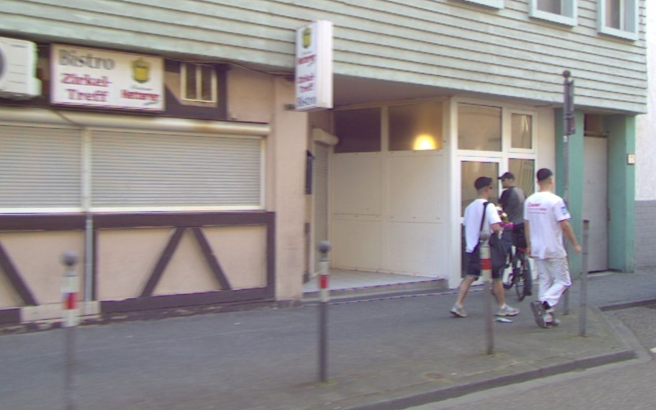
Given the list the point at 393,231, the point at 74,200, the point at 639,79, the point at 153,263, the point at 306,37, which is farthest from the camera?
the point at 639,79

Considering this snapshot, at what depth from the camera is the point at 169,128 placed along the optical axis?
7.03 m

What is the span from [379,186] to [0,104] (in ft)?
20.5

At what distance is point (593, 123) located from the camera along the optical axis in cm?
1266

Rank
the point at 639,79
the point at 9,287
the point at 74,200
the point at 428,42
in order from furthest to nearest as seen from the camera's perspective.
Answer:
the point at 639,79 → the point at 428,42 → the point at 74,200 → the point at 9,287

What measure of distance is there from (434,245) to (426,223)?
0.35m

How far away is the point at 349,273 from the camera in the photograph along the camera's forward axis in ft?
35.5

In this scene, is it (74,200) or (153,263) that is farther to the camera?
(153,263)

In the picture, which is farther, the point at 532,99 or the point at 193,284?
the point at 532,99

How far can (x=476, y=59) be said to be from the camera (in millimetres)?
9545

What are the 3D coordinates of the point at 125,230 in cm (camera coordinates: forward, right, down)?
(673, -228, 28)

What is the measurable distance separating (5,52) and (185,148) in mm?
2219

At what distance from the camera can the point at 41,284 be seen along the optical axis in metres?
6.20

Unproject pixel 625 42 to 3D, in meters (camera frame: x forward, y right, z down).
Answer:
(11.92, 5.59, -2.96)

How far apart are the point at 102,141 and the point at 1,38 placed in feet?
4.74

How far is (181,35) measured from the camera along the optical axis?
666cm

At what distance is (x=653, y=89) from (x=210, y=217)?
10195 mm

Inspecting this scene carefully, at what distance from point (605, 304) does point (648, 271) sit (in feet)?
12.9

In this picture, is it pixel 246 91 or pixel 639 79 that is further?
pixel 639 79

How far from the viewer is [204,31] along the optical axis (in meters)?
6.88

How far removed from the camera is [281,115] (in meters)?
7.81

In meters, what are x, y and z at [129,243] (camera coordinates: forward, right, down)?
(6.73, -2.23, 0.41)

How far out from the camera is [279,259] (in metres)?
7.87
